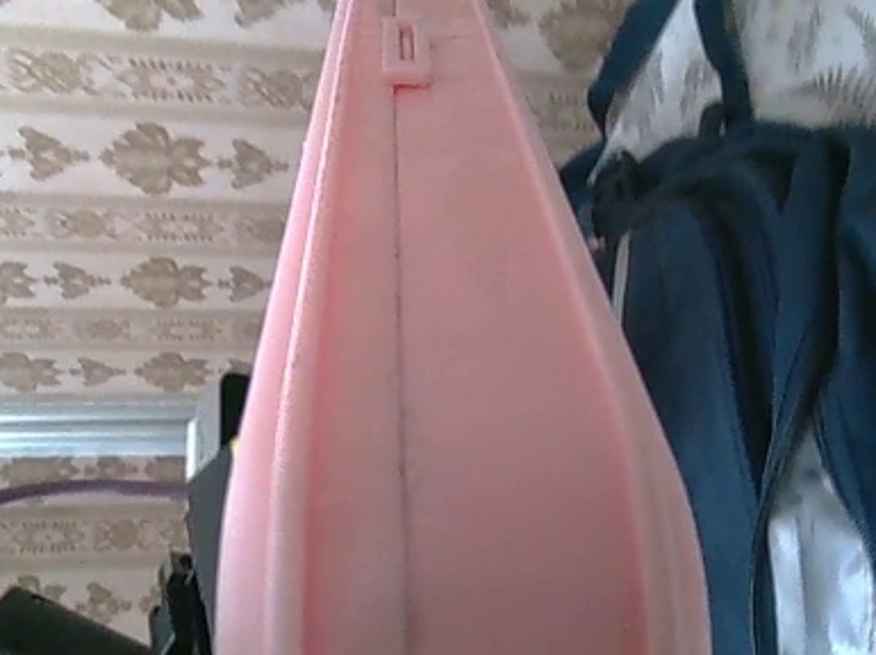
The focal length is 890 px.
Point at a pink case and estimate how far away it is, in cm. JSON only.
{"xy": [463, 608], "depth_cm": 5.7}
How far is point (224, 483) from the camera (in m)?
0.247
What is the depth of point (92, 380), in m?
0.851
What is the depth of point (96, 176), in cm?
61.9
